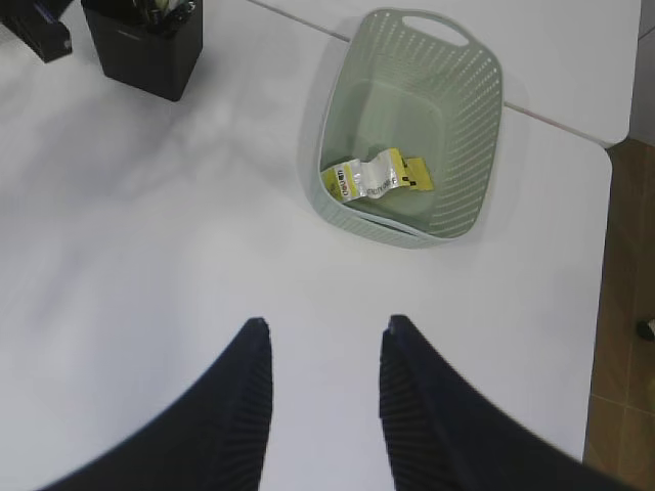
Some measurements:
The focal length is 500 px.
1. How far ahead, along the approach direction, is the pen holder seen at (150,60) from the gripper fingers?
approx. 0.358 m
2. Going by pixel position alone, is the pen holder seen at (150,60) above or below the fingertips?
above
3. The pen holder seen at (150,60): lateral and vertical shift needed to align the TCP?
left: 0.142 m / up: 0.023 m
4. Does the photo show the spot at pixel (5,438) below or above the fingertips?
below
